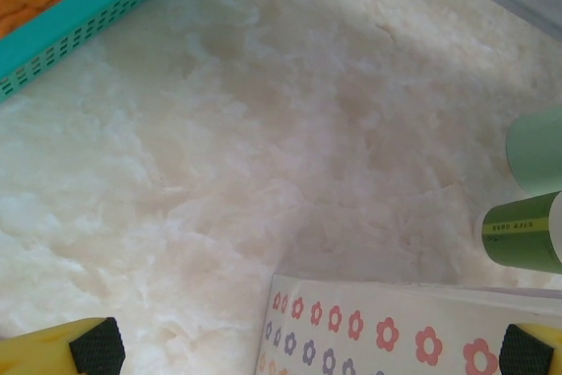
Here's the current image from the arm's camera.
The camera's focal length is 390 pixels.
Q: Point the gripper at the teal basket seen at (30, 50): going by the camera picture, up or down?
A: up
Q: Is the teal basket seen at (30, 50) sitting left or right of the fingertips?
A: left
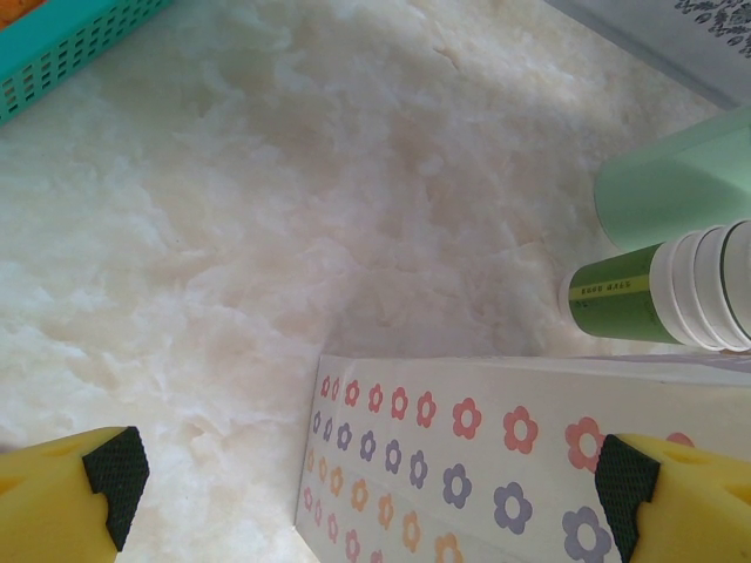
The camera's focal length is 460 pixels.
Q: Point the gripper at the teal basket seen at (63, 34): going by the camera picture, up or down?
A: up
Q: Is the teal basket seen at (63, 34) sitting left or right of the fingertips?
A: left
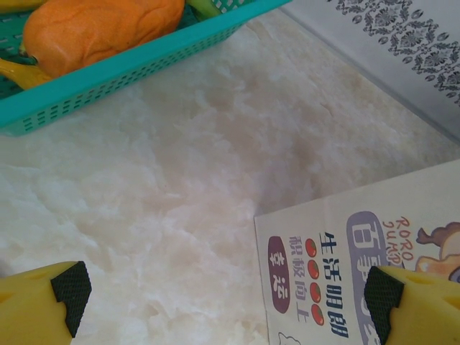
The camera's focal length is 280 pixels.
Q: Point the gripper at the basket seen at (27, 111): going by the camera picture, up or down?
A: up
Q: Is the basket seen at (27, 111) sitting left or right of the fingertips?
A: left
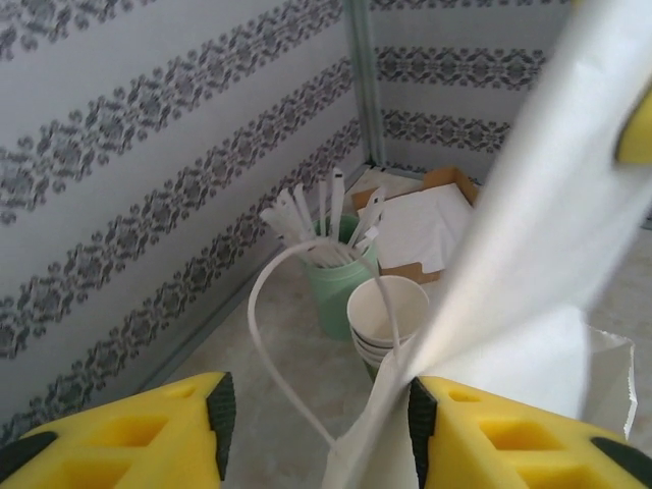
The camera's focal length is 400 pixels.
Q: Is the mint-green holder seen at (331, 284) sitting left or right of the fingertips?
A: right
